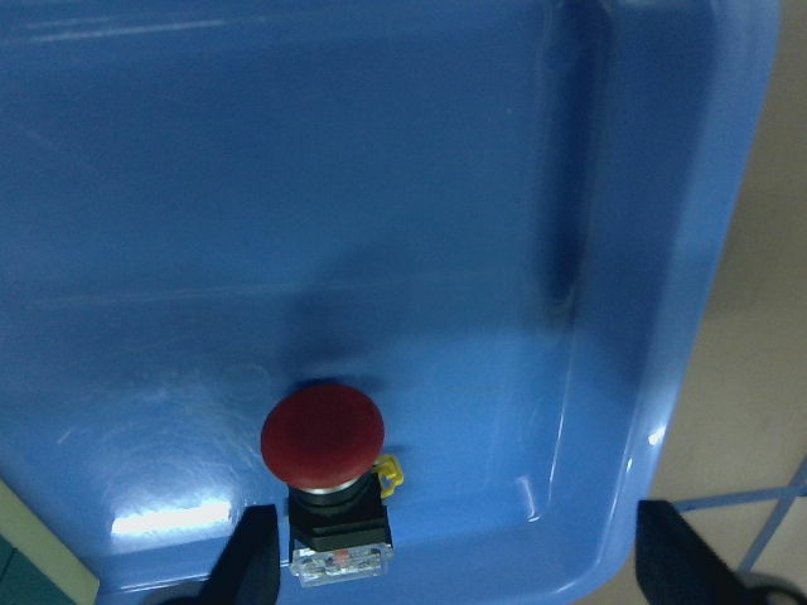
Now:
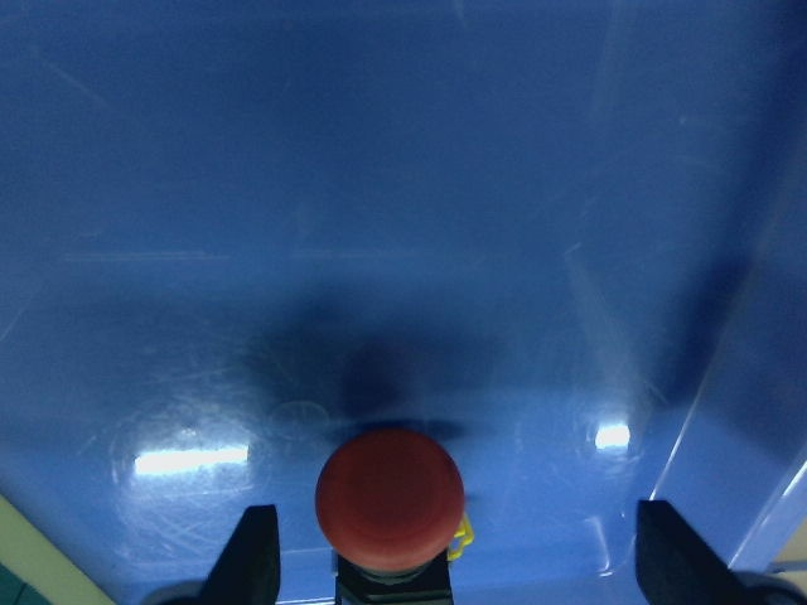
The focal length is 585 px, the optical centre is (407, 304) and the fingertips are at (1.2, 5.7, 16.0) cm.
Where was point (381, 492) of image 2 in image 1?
[314, 430]
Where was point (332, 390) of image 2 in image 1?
[270, 351]
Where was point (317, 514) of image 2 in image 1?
[263, 453]
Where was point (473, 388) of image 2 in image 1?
[387, 340]
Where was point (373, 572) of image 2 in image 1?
[313, 500]
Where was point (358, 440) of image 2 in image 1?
[297, 394]
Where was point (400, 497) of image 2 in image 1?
[330, 433]
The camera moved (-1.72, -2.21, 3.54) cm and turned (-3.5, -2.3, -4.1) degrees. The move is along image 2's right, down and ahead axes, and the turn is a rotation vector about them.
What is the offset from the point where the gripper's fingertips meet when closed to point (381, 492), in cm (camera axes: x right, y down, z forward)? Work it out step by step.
In image 1: (314, 430)
Lens distortion: small
With the camera's turn undone = (314, 430) rotated by (3.5, 2.3, 4.1) degrees = (331, 386)
Shift in y = 386 − 492 = -106 px
Pixels from centre = 386 − 304 = 82 px
Depth = (focal length × move down − pixels from centre × move ahead) / shift = (585 × (-2.21) − 82 × 3.54) / (-106) = (-1292.85 − 290.28) / (-106) = -1583.13 / (-106) = 14.9 cm
Right of the camera = (x − centre x) × depth / focal length = (381 − 407) × 14.9 / 585 = -0.7 cm
Down from the camera = (y − centre y) × depth / focal length = (492 − 304) × 14.9 / 585 = 4.8 cm
From the fingertips = (right, down, depth) − fingertips = (-0.7, 4.8, 14.9) − (1.2, 5.7, 16.0) = (-1.9, -0.9, -1.1) cm
Between the fingers? maybe
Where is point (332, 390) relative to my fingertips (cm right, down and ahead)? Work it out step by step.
In image 1: (270, 351)
Lens distortion: small
With the camera's turn undone = (270, 351) rotated by (3.5, 2.3, 4.1) degrees = (293, 306)
Shift in y = 306 − 390 = -84 px
Pixels from centre = 306 − 304 = 2 px
Depth = (focal length × move down − pixels from centre × move ahead) / shift = (585 × (-2.21) − 2 × 3.54) / (-84) = (-1292.85 − 7.08) / (-84) = -1299.93 / (-84) = 15.5 cm
Right of the camera = (x − centre x) × depth / focal length = (332 − 407) × 15.5 / 585 = -2.0 cm
Down from the camera = (y − centre y) × depth / focal length = (390 − 304) × 15.5 / 585 = 2.3 cm
From the fingertips = (right, down, depth) − fingertips = (-2.0, 2.3, 15.5) − (1.2, 5.7, 16.0) = (-3.2, -3.4, -0.5) cm
Between the fingers? no
